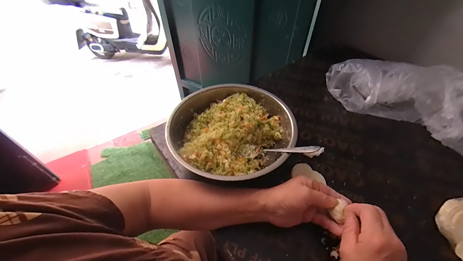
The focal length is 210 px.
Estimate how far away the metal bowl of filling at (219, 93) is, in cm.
44.3
